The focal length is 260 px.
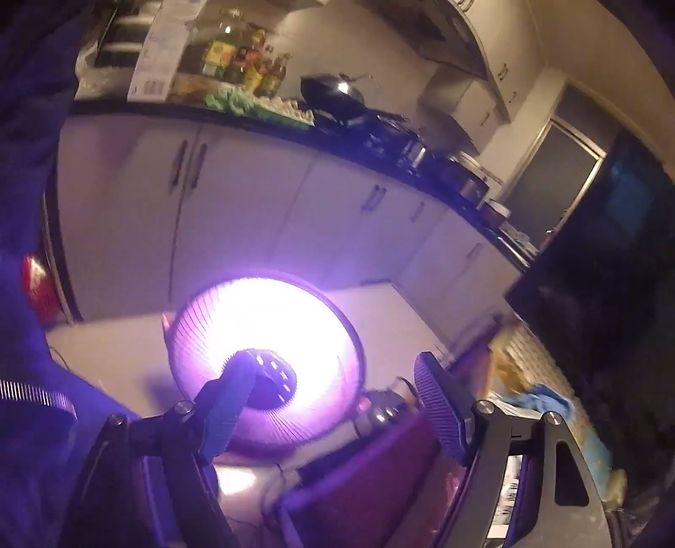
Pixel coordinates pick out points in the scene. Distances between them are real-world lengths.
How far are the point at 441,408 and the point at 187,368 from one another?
1.510ft

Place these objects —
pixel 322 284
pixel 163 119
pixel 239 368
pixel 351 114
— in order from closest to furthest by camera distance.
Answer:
pixel 239 368 < pixel 163 119 < pixel 351 114 < pixel 322 284

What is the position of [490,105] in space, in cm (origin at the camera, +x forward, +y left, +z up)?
(116.3, -102.1, 117.7)

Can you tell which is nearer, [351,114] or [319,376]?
[319,376]

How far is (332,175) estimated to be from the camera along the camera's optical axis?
0.752 metres

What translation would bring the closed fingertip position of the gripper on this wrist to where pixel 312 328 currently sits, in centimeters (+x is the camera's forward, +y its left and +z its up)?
(31.3, 3.8, -4.1)

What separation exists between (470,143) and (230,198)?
1.711 meters

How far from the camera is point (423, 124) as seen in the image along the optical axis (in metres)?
1.302

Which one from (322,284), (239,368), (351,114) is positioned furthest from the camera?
(322,284)

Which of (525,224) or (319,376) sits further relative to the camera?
(525,224)

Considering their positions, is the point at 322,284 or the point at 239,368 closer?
the point at 239,368

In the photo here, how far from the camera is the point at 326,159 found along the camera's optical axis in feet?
2.287

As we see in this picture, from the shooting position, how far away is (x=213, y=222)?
2.067ft

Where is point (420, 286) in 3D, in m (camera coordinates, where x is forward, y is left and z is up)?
(1.498, -0.519, -0.008)

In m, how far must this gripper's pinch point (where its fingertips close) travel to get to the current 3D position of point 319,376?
0.350

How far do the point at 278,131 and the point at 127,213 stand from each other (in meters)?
0.416

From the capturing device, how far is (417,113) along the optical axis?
121.1cm

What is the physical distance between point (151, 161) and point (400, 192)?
0.896 meters

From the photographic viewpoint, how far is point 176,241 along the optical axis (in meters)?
0.593

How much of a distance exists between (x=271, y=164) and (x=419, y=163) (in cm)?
116.0

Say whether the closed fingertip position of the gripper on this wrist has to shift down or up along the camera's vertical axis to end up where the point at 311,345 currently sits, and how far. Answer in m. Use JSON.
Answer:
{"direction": "down", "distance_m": 0.073}

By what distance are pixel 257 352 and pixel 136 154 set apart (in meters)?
0.483

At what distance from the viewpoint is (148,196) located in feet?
1.499

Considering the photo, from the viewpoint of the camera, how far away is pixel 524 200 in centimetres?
148.6

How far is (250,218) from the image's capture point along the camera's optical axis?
0.698 meters

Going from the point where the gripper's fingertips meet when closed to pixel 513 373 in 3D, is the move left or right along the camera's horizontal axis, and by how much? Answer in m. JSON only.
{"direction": "right", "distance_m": 0.218}

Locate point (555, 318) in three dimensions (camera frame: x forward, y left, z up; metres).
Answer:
(0.305, -0.359, -0.055)
